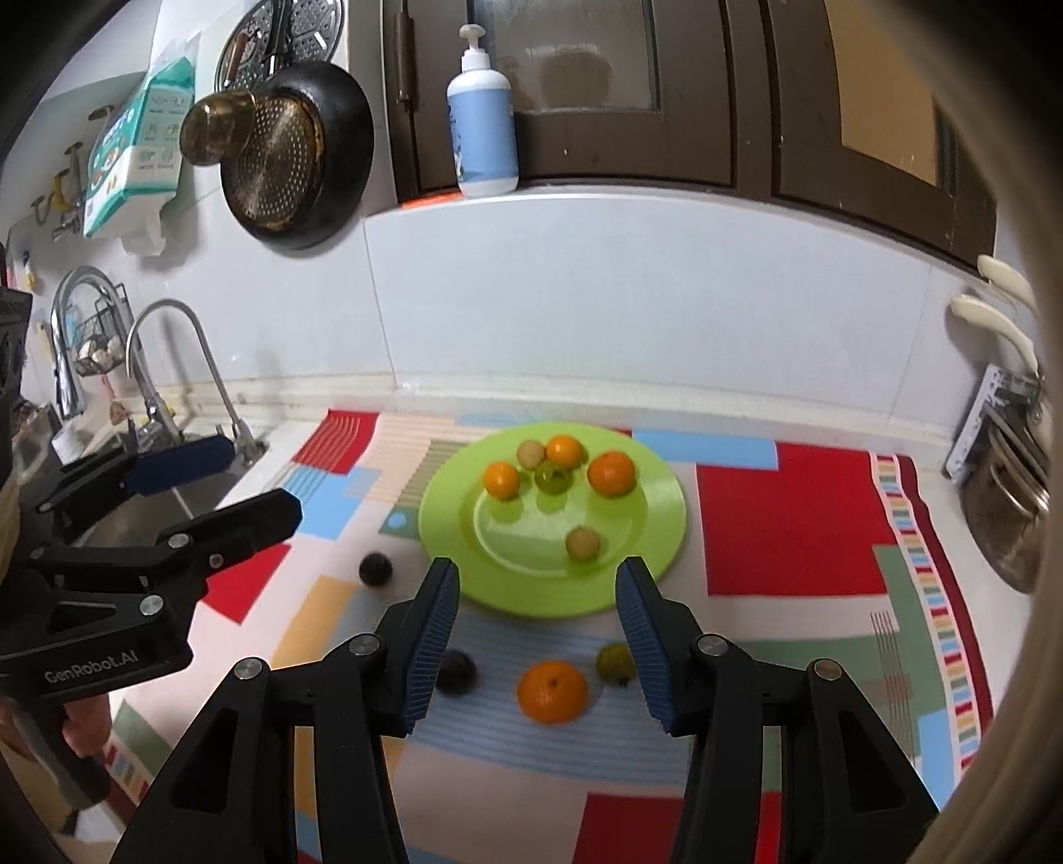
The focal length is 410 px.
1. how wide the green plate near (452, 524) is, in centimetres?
21.6 centimetres
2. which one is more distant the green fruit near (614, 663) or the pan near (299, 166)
the pan
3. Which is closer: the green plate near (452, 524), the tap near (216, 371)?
the green plate
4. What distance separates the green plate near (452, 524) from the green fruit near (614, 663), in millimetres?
170 millimetres
